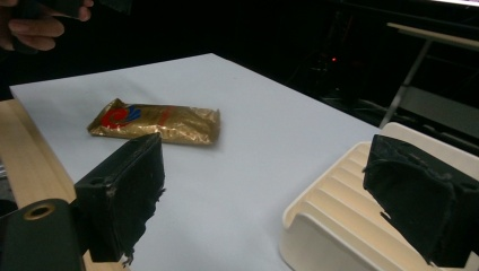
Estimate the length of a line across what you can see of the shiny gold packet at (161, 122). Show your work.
True size ≈ 19.5 cm
Opposite edges: (97, 116), (220, 129)
Size in the image = √((220 − 97)² + (129 − 116)²) = 124 px
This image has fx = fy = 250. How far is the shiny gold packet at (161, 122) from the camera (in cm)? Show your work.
Depth = focal length × true size ÷ size in the image = 250 × 19.5 ÷ 124 = 39.3 cm
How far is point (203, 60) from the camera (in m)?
0.717
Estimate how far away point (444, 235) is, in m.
0.061
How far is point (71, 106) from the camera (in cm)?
43.6
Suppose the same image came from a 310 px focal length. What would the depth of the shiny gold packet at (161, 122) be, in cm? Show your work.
Depth = focal length × true size ÷ size in the image = 310 × 19.5 ÷ 124 = 48.8 cm
